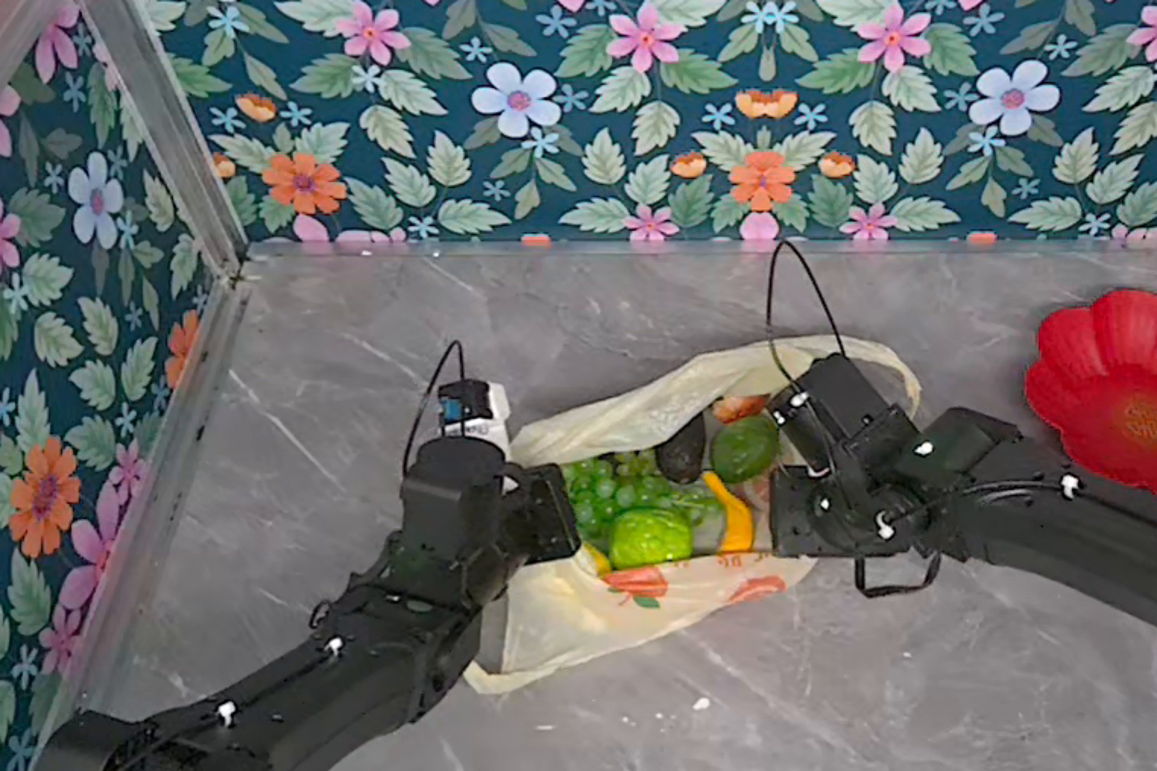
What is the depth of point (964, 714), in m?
0.902
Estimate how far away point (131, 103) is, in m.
1.074
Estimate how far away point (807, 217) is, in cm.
124.0
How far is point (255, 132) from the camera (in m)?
1.149
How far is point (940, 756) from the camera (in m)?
0.885
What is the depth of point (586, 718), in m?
0.904
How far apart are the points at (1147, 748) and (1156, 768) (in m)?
0.017
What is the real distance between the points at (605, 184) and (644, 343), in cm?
18.2
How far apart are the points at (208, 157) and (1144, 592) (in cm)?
102.0
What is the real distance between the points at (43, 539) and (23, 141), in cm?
33.7
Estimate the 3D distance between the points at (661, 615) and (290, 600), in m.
0.332
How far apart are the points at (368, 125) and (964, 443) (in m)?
0.756
